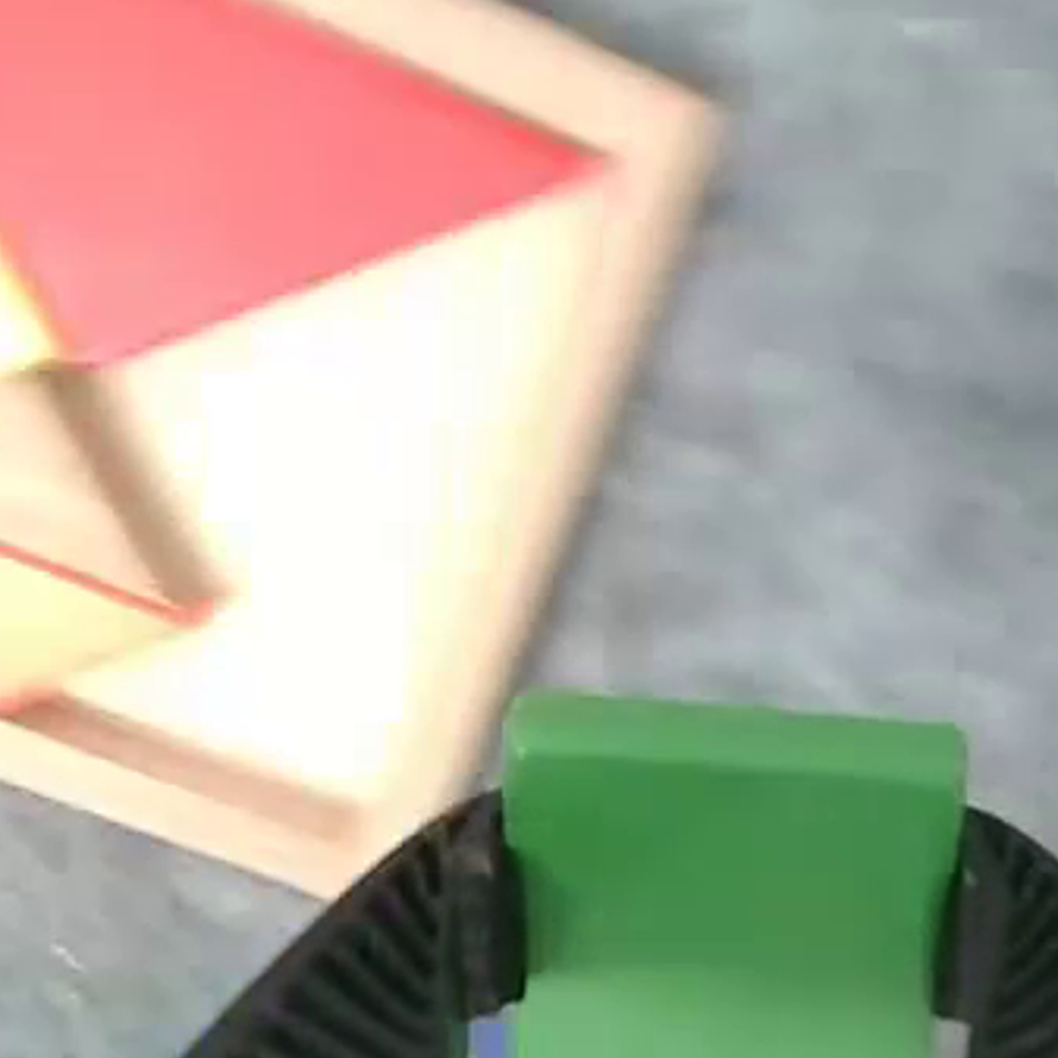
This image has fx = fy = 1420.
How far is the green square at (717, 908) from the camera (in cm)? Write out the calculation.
Physical size ≈ 3.5 cm
Edges: (523, 891), (942, 928)
Size in pixels = √((942 − 523)² + (928 − 891)²) = 421 px
Depth = focal length × physical size ÷ size in pixels = 1420 × 3.5 ÷ 421 = 11.8 cm
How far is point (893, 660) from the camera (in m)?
0.202
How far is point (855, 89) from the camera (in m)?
0.172
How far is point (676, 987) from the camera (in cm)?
12.1
